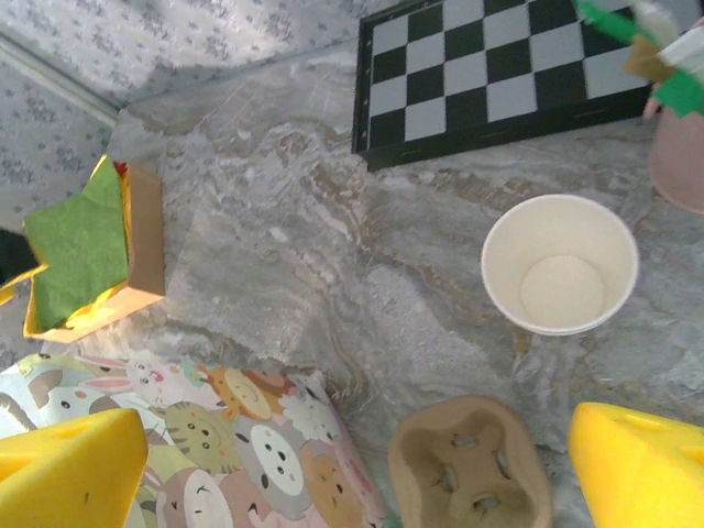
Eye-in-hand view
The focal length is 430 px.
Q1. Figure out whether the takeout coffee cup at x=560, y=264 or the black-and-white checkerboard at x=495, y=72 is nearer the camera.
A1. takeout coffee cup

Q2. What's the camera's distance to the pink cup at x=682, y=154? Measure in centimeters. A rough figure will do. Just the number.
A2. 28

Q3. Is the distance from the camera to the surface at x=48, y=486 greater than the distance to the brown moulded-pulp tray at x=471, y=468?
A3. no

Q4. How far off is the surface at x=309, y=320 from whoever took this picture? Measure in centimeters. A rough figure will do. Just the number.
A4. 46

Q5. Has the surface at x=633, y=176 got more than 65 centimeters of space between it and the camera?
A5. no

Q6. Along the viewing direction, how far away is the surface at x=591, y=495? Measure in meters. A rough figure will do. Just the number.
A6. 0.09

